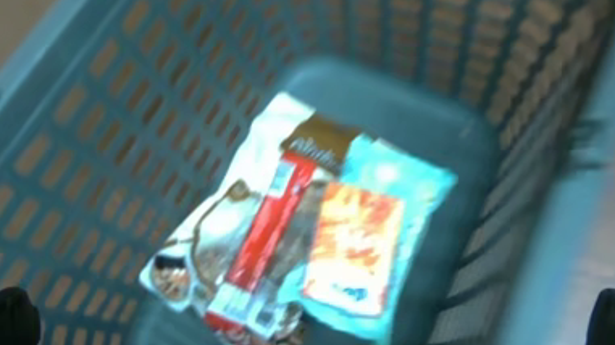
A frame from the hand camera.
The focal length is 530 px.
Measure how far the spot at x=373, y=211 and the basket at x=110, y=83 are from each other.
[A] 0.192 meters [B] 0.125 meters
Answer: A
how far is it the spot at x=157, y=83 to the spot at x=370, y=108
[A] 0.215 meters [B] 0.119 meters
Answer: A
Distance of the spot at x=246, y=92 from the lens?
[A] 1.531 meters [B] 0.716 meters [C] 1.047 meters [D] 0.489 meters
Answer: D
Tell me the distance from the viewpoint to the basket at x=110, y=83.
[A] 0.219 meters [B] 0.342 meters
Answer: B
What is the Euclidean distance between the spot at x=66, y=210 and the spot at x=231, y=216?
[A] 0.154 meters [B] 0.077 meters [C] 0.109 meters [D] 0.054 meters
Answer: A
